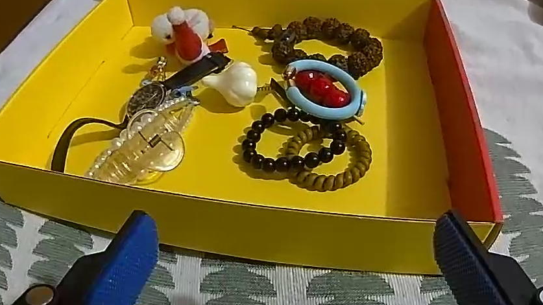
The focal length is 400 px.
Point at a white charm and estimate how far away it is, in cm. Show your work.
Pixel: (235, 81)
Edge pixels: (222, 71), (255, 97)
Size in pixels = sqrt((255 - 222)^2 + (97 - 71)^2) = 42 px
Physical size: about 3.1 cm
Distance = focal length * physical size / size in pixels = 400 * 3.1 / 42 = 29.5 cm
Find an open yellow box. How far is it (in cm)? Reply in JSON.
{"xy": [29, 122], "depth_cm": 27.0}
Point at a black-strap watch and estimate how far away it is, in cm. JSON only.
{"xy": [146, 98], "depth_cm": 30.2}
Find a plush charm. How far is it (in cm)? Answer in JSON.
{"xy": [184, 35], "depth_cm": 32.9}
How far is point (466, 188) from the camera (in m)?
0.220
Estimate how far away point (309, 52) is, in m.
0.367
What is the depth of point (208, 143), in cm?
28.2
